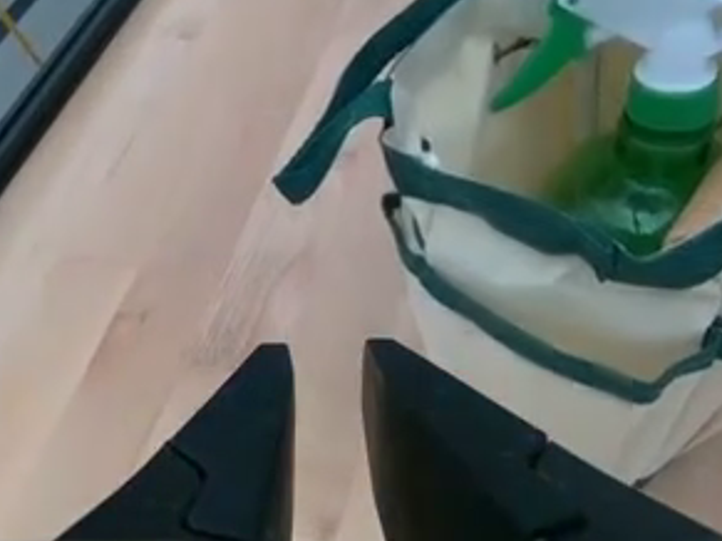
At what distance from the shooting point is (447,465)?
0.07 meters

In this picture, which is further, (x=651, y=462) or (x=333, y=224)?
(x=333, y=224)

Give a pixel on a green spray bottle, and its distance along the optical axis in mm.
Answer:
(653, 122), 313 mm

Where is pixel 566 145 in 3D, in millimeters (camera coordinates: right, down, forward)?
(84, -52, 347)

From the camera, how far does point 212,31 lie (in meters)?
0.55

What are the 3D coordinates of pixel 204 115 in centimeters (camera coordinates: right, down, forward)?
(-10.0, -9.9, 49.9)

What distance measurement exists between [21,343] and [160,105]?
0.19m

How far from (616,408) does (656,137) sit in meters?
0.11

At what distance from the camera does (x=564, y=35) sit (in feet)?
1.00

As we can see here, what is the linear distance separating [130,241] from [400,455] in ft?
1.23

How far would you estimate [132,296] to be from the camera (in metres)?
0.41

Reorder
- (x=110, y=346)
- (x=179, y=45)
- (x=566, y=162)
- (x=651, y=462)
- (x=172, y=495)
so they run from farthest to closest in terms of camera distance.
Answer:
(x=179, y=45) → (x=110, y=346) → (x=566, y=162) → (x=651, y=462) → (x=172, y=495)

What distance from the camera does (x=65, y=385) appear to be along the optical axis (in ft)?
1.25

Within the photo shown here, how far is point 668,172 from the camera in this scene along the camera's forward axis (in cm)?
32.4

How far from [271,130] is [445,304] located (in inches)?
9.68

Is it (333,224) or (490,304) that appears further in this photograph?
(333,224)

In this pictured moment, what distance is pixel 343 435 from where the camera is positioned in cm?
36.0

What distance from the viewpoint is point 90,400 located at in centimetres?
37.6
